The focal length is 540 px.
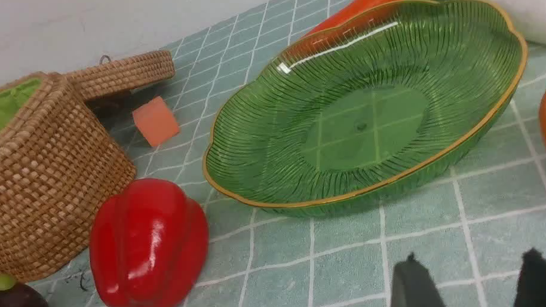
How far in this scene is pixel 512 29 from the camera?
383 millimetres

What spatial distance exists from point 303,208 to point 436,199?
0.278ft

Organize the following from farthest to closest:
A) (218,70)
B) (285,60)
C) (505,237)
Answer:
1. (218,70)
2. (285,60)
3. (505,237)

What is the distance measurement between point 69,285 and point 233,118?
0.202 metres

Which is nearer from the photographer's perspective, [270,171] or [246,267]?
[246,267]

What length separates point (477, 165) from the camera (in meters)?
0.350

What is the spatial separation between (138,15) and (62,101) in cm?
39.4

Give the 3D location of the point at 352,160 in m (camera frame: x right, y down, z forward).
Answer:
(0.060, 0.006, 0.412)

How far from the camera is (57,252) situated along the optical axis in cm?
47.5

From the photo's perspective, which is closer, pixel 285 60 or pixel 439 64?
pixel 439 64

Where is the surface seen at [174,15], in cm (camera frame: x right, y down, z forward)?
(-15.0, -21.1, 83.3)

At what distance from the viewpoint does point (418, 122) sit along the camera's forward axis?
0.412 meters

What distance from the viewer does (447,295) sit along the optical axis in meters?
0.288

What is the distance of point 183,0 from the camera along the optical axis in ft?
2.675

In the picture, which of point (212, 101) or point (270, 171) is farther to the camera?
point (212, 101)

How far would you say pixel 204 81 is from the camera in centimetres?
67.1

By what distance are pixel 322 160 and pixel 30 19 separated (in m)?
0.645

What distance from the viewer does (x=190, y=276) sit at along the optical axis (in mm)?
374

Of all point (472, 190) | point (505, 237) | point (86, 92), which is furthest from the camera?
point (86, 92)

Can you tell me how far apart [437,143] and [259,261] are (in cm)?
14.9

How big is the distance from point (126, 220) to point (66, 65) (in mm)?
633

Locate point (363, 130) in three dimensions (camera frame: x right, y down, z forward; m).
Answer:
(0.072, -0.018, 0.436)

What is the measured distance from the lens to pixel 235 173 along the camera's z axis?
44.2 centimetres
